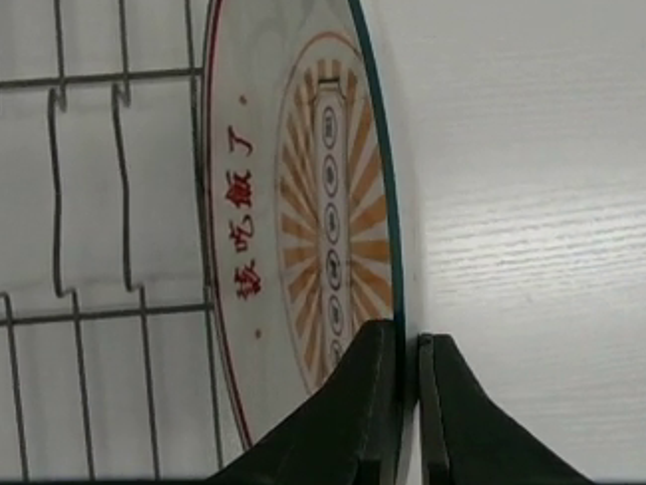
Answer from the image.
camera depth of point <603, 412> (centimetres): 38.0
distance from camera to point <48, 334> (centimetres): 39.5
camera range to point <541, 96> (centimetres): 38.2
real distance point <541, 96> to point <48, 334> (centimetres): 26.9
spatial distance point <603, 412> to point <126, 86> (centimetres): 28.5
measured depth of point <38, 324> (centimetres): 39.6
